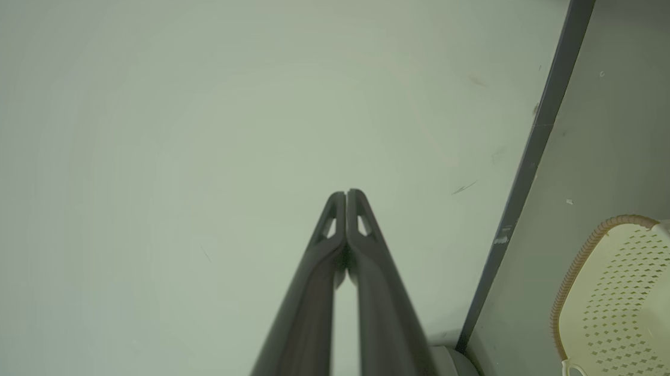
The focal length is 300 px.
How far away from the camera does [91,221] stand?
1.901ft

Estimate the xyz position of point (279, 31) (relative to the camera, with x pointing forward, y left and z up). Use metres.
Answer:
(0.452, 0.084, 0.238)

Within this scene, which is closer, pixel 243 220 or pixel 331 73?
pixel 331 73

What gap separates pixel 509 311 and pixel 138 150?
94.6 cm

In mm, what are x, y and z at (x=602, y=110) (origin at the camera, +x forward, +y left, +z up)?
(467, -431, 125)

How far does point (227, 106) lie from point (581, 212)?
658 mm

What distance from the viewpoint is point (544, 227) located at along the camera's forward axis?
629 millimetres

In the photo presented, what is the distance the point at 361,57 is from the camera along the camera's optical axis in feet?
1.634

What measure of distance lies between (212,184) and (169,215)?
12.1 centimetres

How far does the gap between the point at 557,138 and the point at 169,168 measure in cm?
73.6

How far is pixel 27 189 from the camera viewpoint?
50.2cm

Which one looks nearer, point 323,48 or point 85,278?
point 323,48

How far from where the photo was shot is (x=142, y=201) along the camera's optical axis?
57.9cm

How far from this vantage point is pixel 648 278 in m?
0.406

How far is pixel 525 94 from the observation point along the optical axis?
594mm

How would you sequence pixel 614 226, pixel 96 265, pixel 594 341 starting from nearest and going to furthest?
pixel 614 226 < pixel 594 341 < pixel 96 265

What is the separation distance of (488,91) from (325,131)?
1.076 feet

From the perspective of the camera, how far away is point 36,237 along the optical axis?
55.0 centimetres

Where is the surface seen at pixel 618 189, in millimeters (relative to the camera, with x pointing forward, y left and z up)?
(455, -446, -2)

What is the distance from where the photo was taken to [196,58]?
45.2 cm

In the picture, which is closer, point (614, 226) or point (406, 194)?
point (614, 226)

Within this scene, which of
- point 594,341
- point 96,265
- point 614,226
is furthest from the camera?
point 96,265

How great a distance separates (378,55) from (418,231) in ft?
1.313
